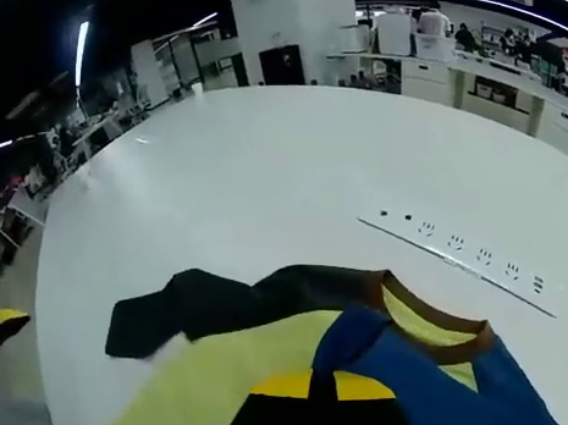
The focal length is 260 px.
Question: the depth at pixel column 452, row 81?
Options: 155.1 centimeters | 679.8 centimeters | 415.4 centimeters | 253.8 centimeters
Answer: 155.1 centimeters

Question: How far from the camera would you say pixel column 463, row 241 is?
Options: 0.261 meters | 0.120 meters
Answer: 0.261 meters

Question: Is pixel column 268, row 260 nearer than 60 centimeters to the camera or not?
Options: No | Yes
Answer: Yes

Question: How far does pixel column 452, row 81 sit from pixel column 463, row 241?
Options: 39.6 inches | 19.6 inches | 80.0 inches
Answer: 80.0 inches

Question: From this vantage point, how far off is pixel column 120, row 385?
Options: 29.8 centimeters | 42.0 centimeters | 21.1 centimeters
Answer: 21.1 centimeters

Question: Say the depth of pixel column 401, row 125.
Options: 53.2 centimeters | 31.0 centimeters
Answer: 53.2 centimeters

